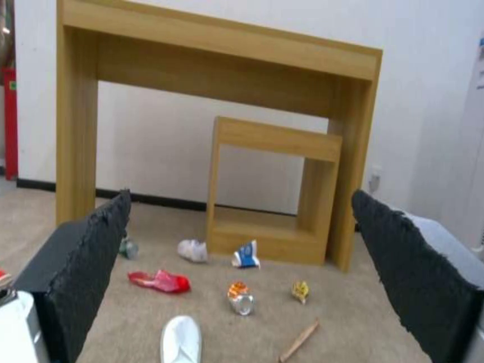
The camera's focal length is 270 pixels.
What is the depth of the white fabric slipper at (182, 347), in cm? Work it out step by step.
Physical size: about 10.2 cm
Opposite edges: (160, 347), (200, 347)
Size in pixels = 200 - 160 = 40 px
Distance from the camera = focal length * physical size / size in pixels = 270 * 10.2 / 40 = 68.8 cm
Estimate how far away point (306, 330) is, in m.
0.823
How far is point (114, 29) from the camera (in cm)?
107.6
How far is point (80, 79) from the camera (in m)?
1.228
